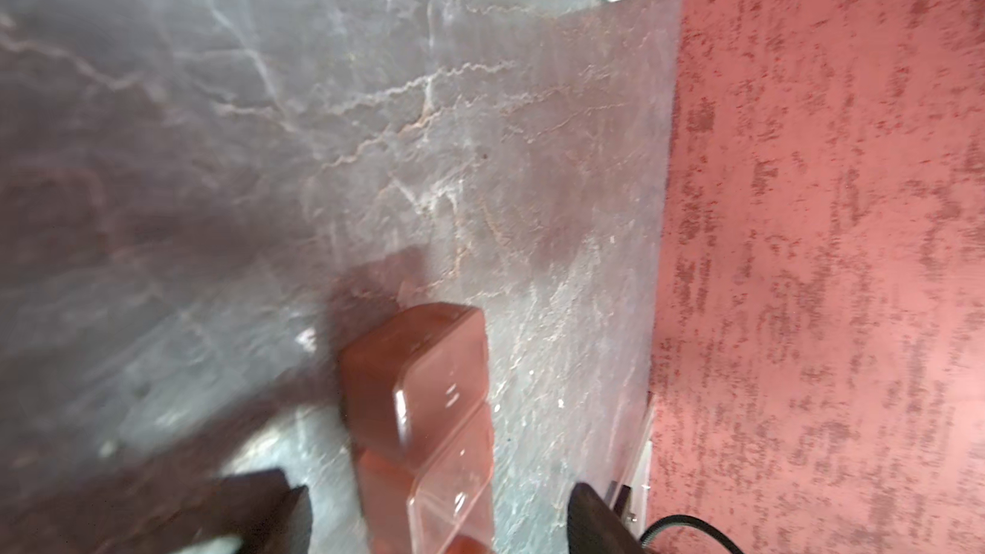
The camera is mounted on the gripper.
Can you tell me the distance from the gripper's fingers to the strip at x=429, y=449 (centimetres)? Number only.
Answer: 1.3
